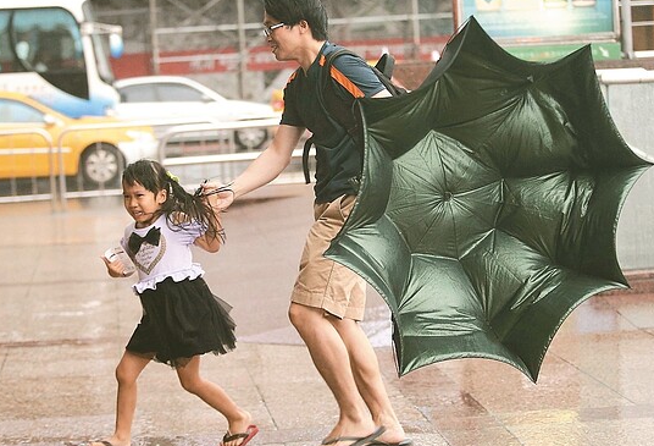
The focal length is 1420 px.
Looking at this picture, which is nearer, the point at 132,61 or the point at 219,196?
the point at 219,196

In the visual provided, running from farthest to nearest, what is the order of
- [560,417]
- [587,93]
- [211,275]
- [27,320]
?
1. [211,275]
2. [27,320]
3. [560,417]
4. [587,93]

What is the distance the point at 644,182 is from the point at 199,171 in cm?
1048

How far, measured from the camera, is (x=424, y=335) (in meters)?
4.88

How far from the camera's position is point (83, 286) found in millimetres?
10633

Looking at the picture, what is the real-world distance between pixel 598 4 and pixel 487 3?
928 mm

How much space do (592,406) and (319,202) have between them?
158 cm

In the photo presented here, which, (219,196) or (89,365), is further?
(89,365)

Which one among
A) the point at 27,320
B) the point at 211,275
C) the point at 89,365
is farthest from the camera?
the point at 211,275

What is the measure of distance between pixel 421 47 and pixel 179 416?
26.6m

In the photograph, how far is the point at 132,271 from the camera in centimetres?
545

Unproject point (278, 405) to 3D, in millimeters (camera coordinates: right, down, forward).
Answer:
(-219, 824, 6430)

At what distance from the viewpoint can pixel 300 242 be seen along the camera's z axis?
42.0 ft

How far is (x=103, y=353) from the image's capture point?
789 cm

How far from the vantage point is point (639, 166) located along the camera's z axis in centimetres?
492

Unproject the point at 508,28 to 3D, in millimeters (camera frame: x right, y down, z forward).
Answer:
(1331, -1425, 10419)

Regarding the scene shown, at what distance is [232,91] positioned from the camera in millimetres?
31114

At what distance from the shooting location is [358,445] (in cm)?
538

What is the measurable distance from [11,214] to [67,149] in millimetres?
3617

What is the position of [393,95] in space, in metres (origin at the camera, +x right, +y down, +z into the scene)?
(0.24, -0.45, 5.07)

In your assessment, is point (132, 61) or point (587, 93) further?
point (132, 61)

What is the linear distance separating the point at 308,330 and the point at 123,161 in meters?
16.1

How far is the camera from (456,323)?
4.98 meters
